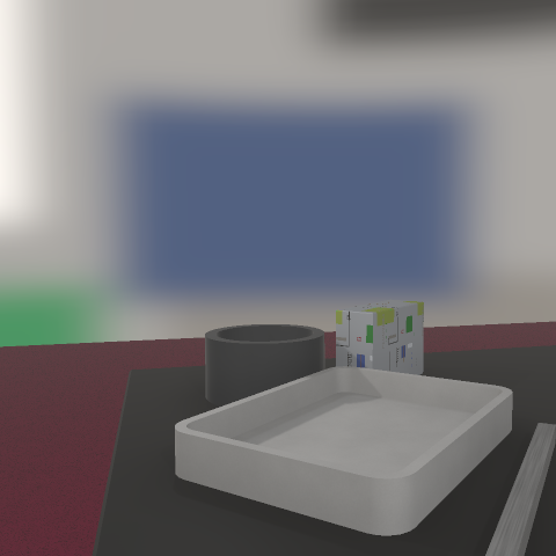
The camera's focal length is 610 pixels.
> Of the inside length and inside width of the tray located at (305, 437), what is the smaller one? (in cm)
12.5
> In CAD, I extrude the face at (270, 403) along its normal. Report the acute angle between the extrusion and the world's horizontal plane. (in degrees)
0
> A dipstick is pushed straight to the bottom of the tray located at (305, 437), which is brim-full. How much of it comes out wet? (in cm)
1.8
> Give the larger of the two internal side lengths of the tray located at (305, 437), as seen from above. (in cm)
16.8
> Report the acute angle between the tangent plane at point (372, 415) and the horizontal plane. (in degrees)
0
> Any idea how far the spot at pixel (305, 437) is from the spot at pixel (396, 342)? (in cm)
16.2
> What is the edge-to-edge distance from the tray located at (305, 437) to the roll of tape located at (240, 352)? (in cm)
0.6
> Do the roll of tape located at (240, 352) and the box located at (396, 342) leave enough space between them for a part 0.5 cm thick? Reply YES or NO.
YES.
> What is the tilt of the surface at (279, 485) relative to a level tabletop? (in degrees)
90
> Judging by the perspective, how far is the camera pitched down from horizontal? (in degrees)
4
